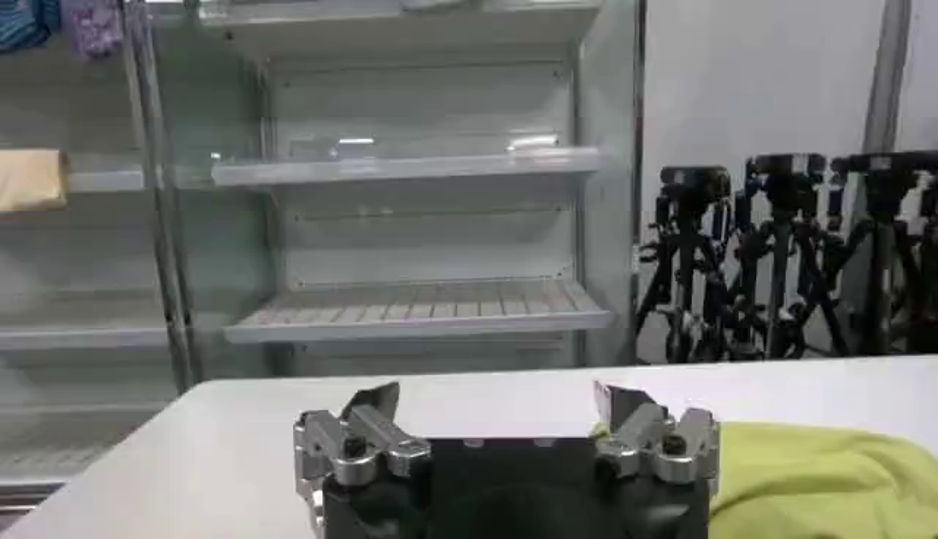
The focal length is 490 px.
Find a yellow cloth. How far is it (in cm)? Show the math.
Position in the image: (34, 182)
Opposite edges: (33, 150), (33, 208)
Apparent size = 208 - 150 = 58 px
Actual size ~ 13.1 cm
Depth = focal length * actual size / apparent size = 490 * 13.1 / 58 = 110.7 cm
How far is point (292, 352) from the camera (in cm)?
148.7
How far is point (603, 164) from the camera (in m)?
1.10
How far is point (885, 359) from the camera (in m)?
0.66
